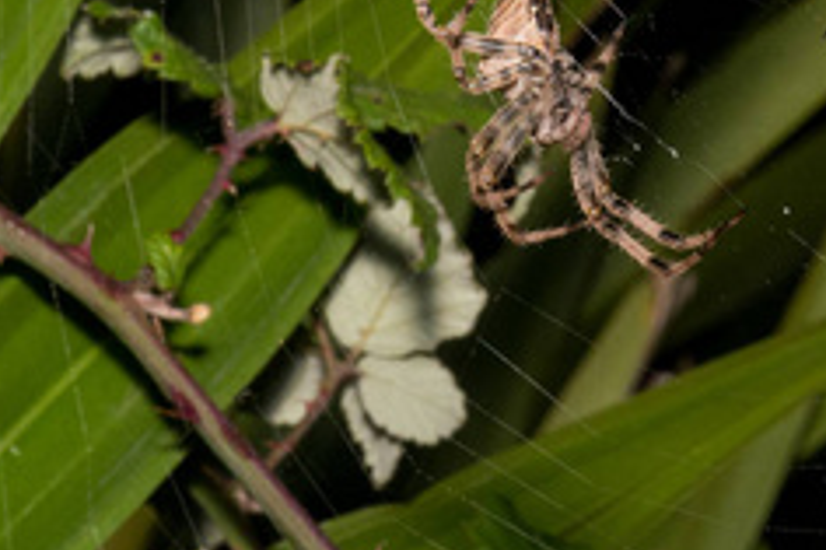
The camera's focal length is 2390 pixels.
What depth does the camera see the green leaf at [138, 50] at? Roughly is fine.
Answer:
The green leaf at [138, 50] sits about 156 millimetres away.
How much distance separates the camera from the spider at [540, 113]? Roughly is fine.
Answer:
210 millimetres or so.
